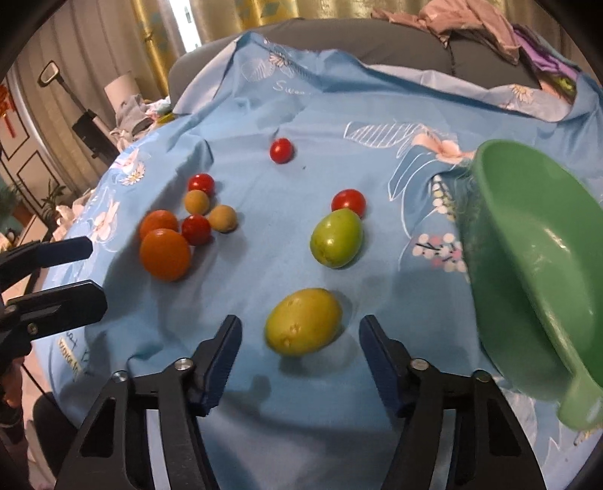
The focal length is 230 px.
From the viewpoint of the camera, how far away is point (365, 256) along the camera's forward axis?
166 mm

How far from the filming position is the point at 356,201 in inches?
6.91

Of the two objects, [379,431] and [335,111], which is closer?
[379,431]

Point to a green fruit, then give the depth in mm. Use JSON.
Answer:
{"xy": [337, 238], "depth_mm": 149}

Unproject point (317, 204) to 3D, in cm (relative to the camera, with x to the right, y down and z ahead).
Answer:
(1.6, -4.9, 20.7)

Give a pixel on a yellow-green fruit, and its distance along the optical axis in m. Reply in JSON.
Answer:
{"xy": [303, 322], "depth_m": 0.115}

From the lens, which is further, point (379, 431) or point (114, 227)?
point (114, 227)

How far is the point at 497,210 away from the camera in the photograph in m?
0.075

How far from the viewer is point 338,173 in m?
0.228

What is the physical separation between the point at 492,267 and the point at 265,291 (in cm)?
14.3

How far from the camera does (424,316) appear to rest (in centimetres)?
11.6

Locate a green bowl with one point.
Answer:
[534, 264]

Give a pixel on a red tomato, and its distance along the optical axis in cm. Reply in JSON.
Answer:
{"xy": [348, 201], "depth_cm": 17.6}

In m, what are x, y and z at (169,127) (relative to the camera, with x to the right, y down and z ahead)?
(-0.318, -0.318, 0.431)

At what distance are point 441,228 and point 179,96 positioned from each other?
71.3cm

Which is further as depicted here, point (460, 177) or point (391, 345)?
point (460, 177)

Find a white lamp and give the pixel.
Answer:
[120,87]

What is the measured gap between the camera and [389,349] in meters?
0.082

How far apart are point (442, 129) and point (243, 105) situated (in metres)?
0.369

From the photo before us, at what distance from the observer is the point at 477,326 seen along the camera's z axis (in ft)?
0.322

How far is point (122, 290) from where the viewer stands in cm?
17.1

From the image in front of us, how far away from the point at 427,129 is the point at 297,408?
286 millimetres
